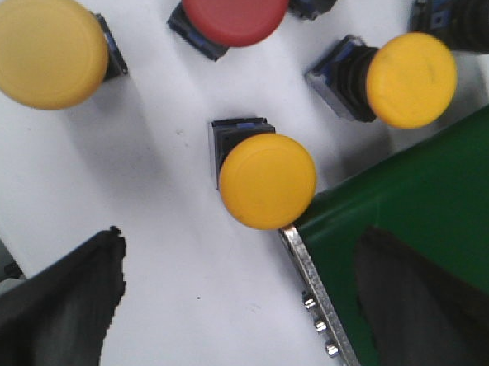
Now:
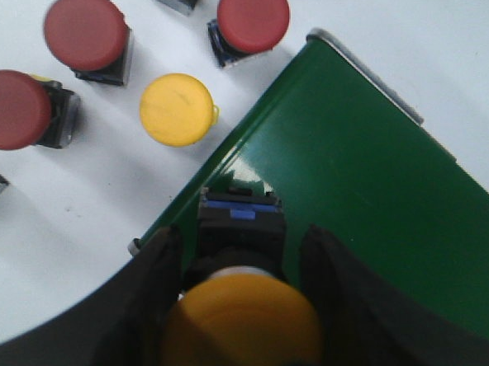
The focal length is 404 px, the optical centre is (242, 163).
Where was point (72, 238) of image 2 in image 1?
[167, 167]
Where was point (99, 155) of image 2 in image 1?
[239, 86]
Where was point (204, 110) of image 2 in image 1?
[445, 97]
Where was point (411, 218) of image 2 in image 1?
out of view
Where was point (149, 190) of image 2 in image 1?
hidden
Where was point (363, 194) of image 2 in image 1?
out of view
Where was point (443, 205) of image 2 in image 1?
out of view
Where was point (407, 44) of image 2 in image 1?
out of view
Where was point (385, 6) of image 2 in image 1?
out of view
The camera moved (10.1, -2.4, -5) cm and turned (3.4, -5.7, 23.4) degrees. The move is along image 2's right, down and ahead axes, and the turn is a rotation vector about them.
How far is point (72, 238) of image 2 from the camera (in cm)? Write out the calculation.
Same point in image 1: (167, 167)
Lens distortion: small
Corrected for the turn = (167, 167) rotated by (-3.4, 5.7, -23.4) degrees = (219, 211)
Shift in x = 219 - 72 = 147 px
Pixels from centre = 219 - 242 = -23 px
Depth = (focal length * move right - pixels from centre * move ahead) / shift = (404 * 10.1 - (-23) * (-5)) / 147 = (4080.4 - 115) / 147 = 3965.4 / 147 = 27.0 cm
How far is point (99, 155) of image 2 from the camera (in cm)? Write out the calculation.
Same point in image 1: (239, 86)
Lens distortion: small
Corrected for the turn = (239, 86) rotated by (-3.4, 5.7, -23.4) degrees = (253, 109)
Shift in x = 253 - 99 = 154 px
Pixels from centre = 253 - 242 = 11 px
Depth = (focal length * move right - pixels from centre * move ahead) / shift = (404 * 10.1 - 11 * (-5)) / 154 = (4080.4 - (-55)) / 154 = 4135.4 / 154 = 26.9 cm
